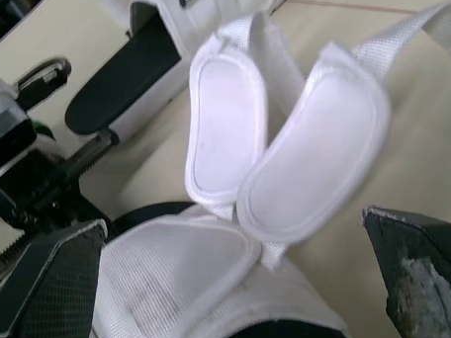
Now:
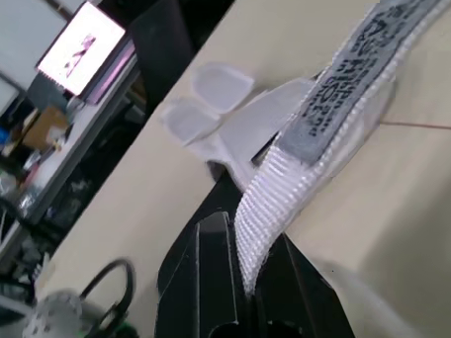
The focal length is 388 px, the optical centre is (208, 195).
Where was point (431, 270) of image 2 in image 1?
hidden
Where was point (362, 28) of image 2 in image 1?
out of view
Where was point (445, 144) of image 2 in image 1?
[336, 15]
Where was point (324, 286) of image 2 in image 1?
on the gripper
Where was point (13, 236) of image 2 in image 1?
out of view
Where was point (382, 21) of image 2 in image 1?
out of view
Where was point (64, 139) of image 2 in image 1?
out of view
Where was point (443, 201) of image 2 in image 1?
hidden
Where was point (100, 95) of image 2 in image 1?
out of view
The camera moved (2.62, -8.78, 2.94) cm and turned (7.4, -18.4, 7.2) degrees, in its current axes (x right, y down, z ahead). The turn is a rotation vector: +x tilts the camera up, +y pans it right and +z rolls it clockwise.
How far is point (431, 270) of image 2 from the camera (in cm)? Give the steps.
Same point in image 1: hidden, so can't triangulate
Depth ≈ 20.5 cm
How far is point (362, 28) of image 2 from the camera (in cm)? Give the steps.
Same point in image 1: out of view, so can't triangulate
Depth ≈ 7.6 cm
